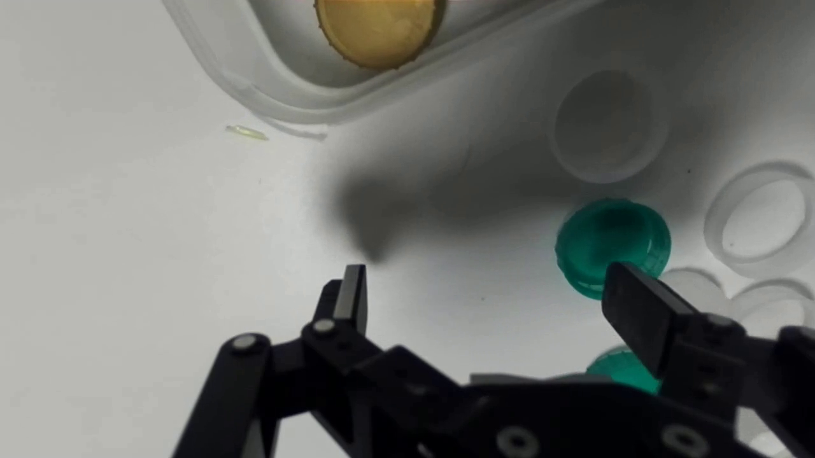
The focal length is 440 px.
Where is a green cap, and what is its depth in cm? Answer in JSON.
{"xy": [598, 236], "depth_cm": 16.9}
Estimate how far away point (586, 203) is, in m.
0.17
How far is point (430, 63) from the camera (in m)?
0.15
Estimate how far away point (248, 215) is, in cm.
17.0
